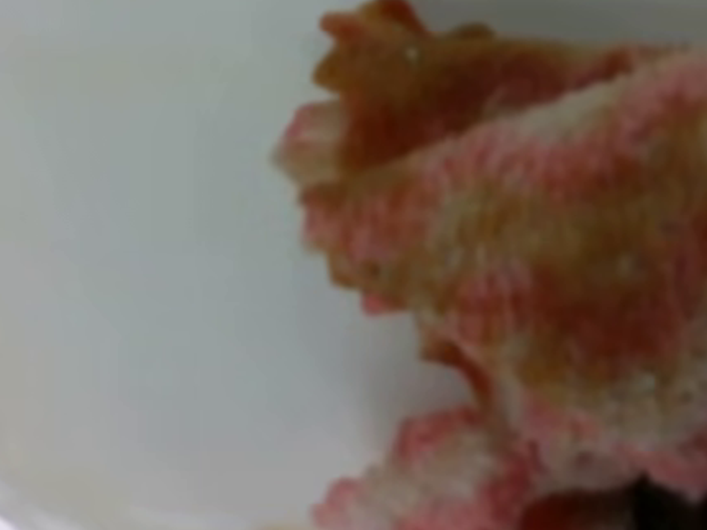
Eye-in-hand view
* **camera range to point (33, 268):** 7.1 inches
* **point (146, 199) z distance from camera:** 6.8 inches
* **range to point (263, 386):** 7.1 inches
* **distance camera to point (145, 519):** 7.5 inches
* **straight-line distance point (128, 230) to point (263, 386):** 1.4 inches
